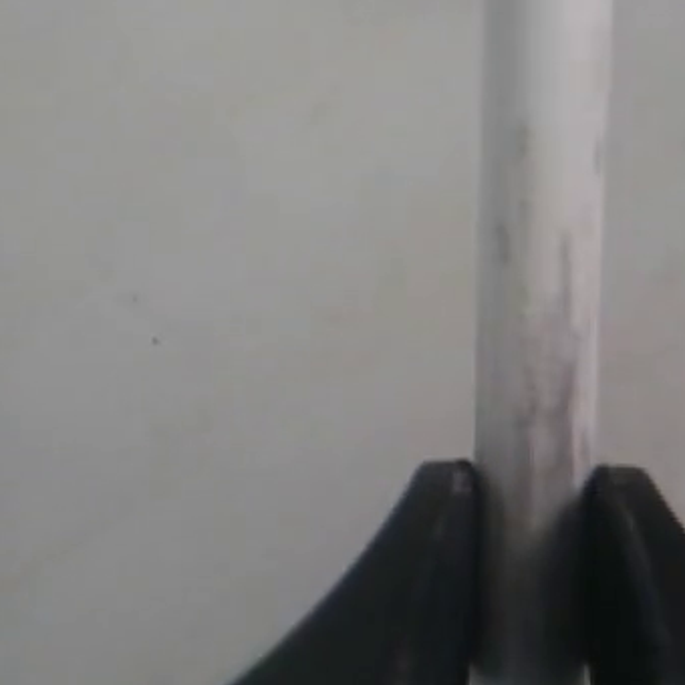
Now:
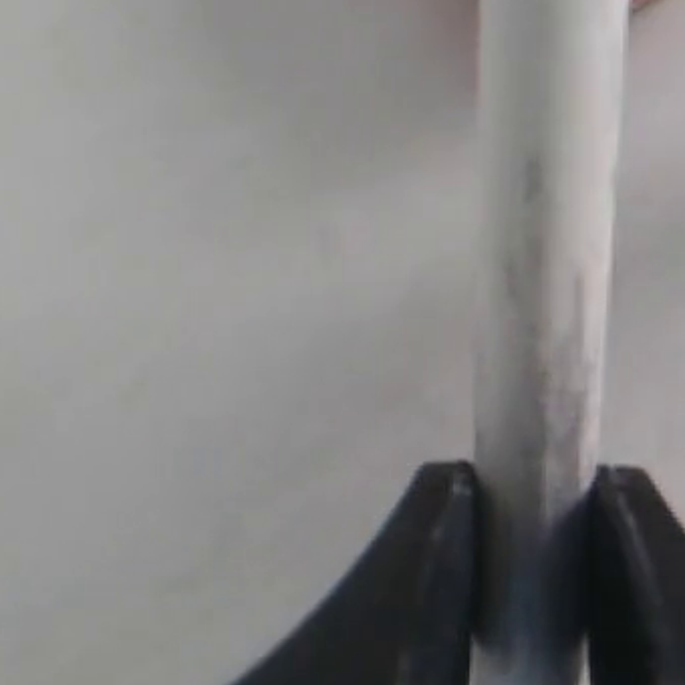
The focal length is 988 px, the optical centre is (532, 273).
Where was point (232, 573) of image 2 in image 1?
[390, 315]
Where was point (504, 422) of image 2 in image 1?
moved
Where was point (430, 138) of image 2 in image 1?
out of view
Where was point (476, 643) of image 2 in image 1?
moved
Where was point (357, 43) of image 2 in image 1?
out of view
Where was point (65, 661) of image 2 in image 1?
[227, 379]
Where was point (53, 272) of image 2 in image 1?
out of view
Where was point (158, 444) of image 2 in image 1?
[328, 177]
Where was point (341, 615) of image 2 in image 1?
on the gripper
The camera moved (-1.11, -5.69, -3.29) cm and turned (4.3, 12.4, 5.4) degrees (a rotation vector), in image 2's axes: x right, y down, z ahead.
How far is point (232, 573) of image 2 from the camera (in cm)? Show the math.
Same point in image 1: (390, 315)
Lens distortion: small
With the camera's turn undone = (390, 315) rotated by (-4.3, -12.4, -5.4) degrees = (168, 419)
Disparity in y = 419 - 573 = -154 px
Pixels from centre = 419 - 273 = 146 px
Depth = (focal length * move down - pixels from centre * move ahead) / disparity = (988 * (-5.69) - 146 * (-3.29)) / (-154) = (-5621.72 - (-480.34)) / (-154) = -5141.38 / (-154) = 33.4 cm
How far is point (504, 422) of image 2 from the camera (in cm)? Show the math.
Same point in image 1: it moved, so can't triangulate
Estimated depth ≈ 10.9 cm
